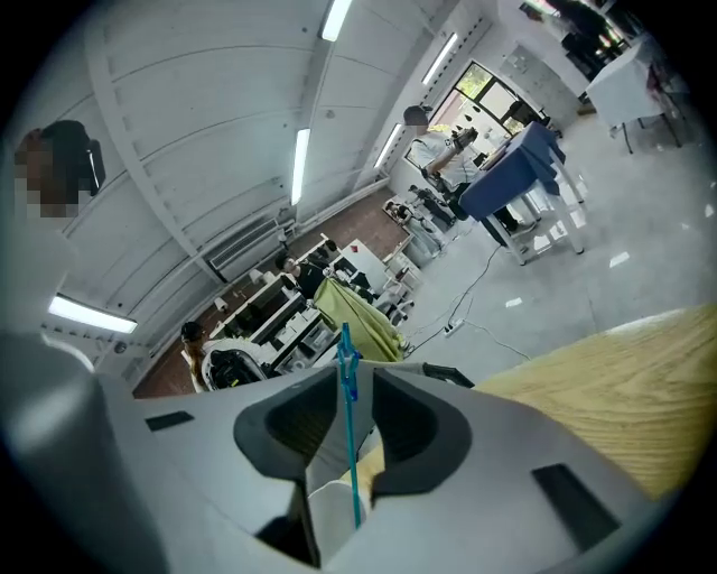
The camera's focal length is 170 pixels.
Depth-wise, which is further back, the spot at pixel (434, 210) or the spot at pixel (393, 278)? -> the spot at pixel (434, 210)
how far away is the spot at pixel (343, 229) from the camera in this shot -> 432 centimeters
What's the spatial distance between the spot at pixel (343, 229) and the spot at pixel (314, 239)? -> 86 centimeters
